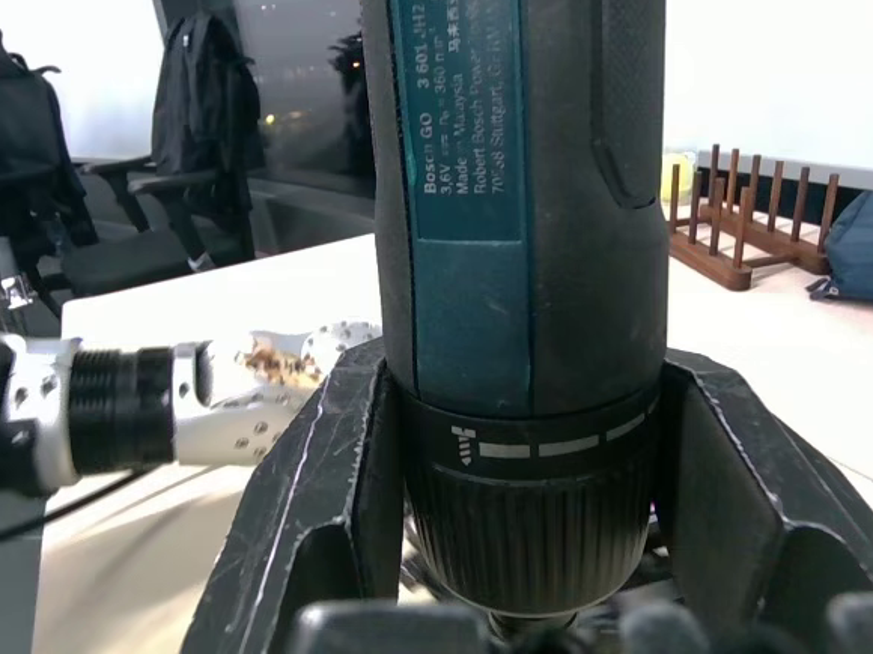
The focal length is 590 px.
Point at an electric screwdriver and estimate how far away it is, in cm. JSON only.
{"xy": [518, 90], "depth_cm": 6.0}
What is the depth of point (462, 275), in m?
0.07
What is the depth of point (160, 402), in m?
0.27
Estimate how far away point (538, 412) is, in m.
0.07
